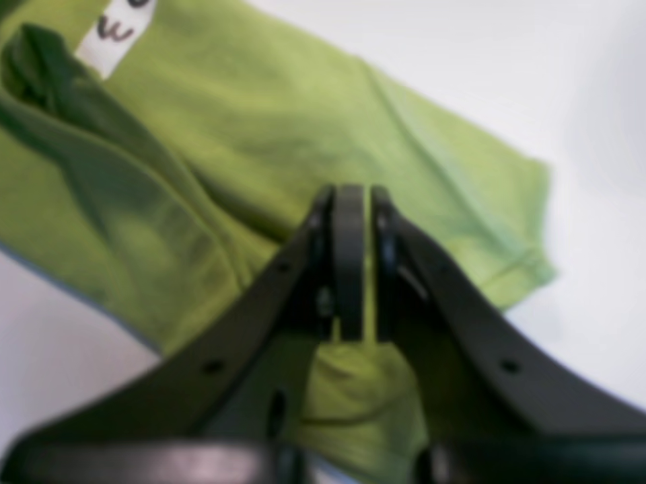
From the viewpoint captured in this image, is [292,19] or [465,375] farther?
[292,19]

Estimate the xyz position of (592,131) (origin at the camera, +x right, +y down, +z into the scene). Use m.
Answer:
(0.142, -0.059, 0.180)

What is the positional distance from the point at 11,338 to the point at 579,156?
0.883 ft

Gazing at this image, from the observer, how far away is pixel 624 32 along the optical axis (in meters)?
0.190

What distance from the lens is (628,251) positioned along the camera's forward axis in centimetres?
17.1

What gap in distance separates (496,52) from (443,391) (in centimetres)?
18.6

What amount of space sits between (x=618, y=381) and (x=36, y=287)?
26.1 centimetres

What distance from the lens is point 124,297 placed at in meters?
0.138

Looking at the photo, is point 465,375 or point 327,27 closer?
point 465,375

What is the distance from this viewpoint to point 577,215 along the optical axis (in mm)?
173

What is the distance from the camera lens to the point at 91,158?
13.7 centimetres

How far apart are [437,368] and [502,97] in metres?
0.164

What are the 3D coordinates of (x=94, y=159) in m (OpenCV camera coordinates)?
(-0.078, -0.029, 0.137)

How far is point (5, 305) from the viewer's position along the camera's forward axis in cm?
16.1

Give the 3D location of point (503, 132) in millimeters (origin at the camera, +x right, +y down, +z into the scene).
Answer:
(92, -56, 178)

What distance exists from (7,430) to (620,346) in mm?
267

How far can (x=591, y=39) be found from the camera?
0.189 m

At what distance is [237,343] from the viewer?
0.212ft

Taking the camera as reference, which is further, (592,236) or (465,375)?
(592,236)

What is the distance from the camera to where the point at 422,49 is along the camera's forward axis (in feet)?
0.607

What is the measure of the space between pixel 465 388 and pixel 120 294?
0.122 meters
